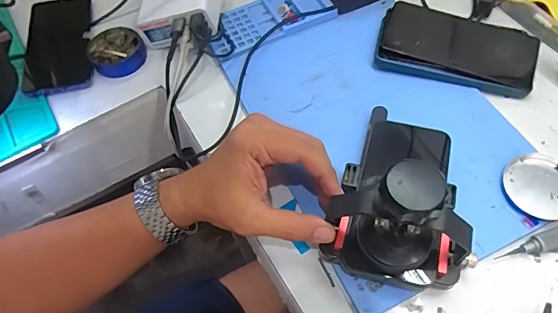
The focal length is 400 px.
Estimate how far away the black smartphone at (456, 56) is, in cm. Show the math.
Edge pixels: (379, 32), (536, 67)
Physical size parallel to the image plane ≈ 17.0 cm
Size in the image = sqrt((536 - 379)^2 + (67 - 32)^2) = 161 px
Distance = focal length * physical size / size in the image = 400 * 17.0 / 161 = 42.2 cm
